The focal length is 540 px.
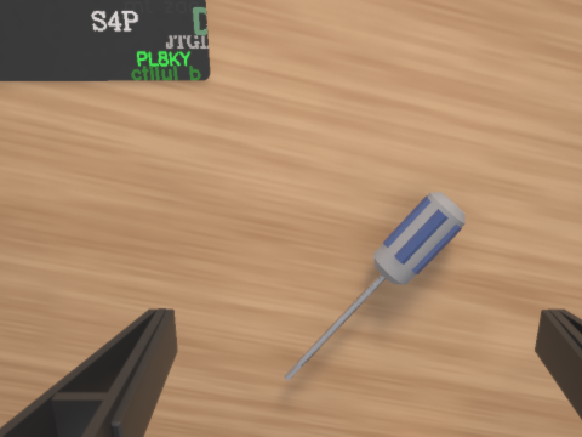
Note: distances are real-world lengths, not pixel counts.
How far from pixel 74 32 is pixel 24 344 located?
0.465 feet

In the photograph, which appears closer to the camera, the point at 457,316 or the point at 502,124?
the point at 502,124

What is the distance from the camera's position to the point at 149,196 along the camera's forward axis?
231 mm

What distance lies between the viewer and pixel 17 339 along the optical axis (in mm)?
255

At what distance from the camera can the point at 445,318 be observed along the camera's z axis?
24.9cm

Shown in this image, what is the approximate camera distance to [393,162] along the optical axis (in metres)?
0.224

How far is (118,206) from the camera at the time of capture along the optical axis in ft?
0.763

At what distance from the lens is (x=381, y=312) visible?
248 mm

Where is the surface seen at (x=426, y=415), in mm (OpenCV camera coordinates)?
(67, 98, 267)

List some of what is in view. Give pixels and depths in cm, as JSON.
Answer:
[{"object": "card", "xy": [92, 40], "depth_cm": 20.9}, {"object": "screwdriver", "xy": [403, 255], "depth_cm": 21.7}]

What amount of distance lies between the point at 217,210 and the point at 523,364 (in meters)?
0.163

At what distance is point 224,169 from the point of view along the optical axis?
226 millimetres

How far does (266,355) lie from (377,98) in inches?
5.03

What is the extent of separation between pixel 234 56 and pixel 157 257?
0.092m

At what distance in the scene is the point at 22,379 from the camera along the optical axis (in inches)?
10.32

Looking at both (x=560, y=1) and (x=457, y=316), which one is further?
(x=457, y=316)

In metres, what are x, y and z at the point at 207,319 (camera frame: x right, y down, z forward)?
(-0.038, 0.046, 0.250)
